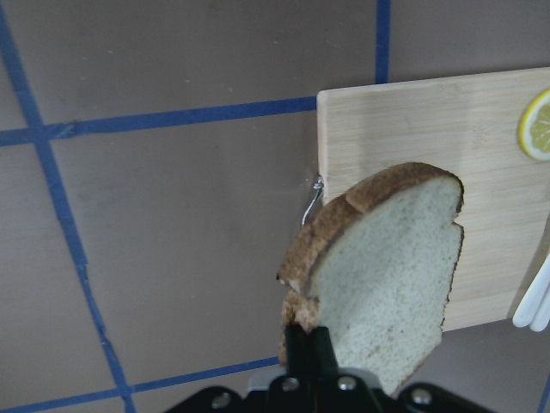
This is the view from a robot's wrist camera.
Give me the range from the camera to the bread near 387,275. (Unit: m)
Approx. 0.166 metres.
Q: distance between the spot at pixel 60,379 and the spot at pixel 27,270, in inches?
Approx. 4.5 inches.
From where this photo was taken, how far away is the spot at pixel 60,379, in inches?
Approx. 13.9 inches.
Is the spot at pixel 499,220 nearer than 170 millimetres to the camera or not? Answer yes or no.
No.
